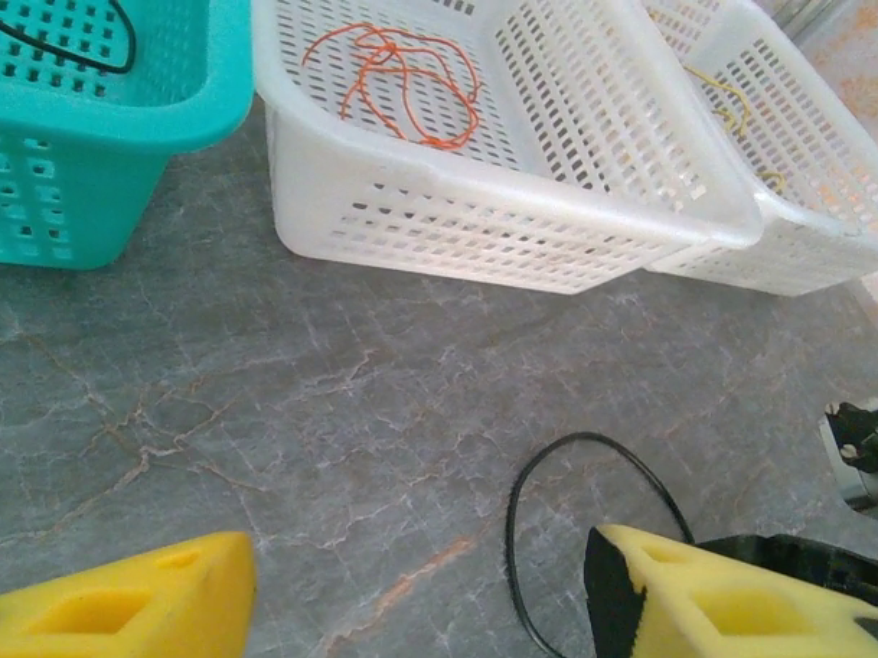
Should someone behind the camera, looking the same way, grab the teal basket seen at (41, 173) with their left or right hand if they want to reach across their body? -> right
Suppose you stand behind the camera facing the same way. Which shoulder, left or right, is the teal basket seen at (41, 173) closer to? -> left
